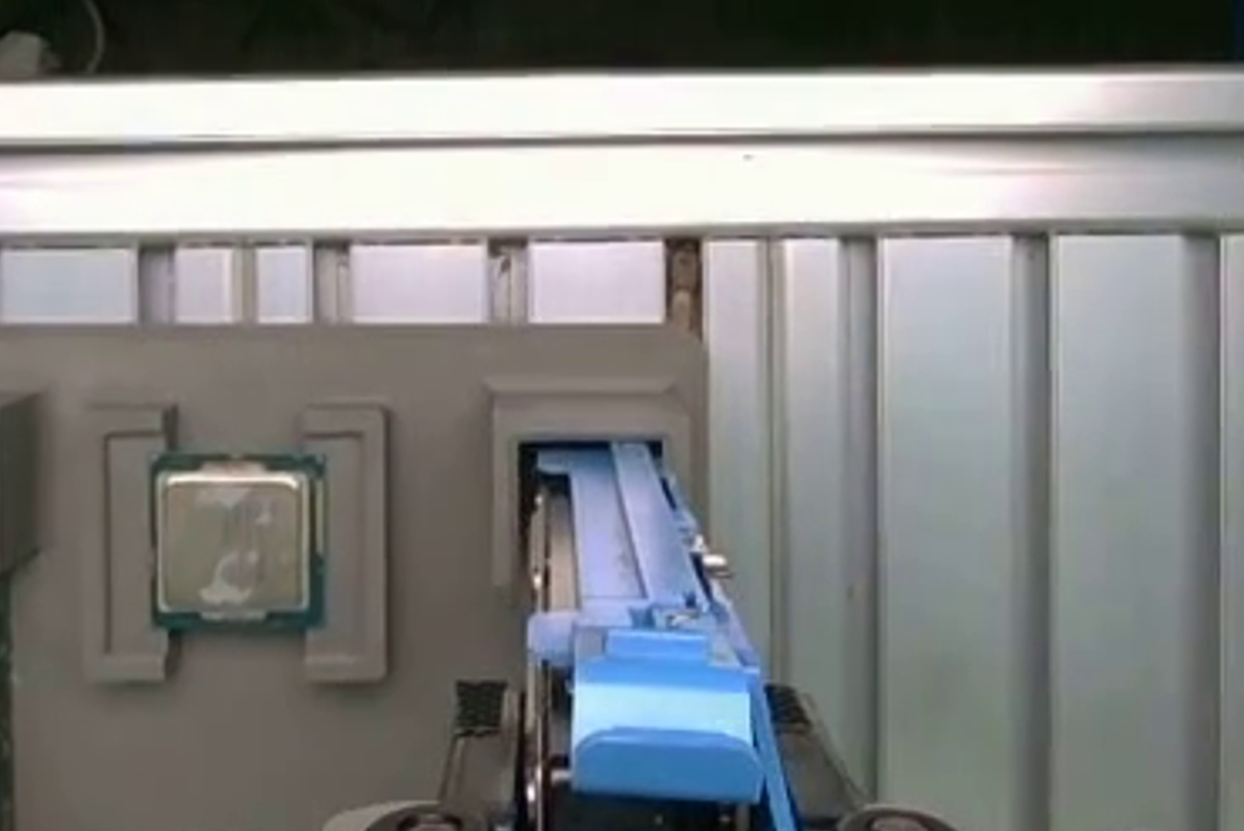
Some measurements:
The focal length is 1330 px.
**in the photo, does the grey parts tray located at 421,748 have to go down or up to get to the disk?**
up

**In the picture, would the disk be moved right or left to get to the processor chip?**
left

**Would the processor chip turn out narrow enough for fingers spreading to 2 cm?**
no

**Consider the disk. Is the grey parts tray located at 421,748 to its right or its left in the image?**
left

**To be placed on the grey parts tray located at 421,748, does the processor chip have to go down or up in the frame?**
down

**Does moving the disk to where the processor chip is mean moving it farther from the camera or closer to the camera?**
farther

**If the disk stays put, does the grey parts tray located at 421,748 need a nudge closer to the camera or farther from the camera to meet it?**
closer

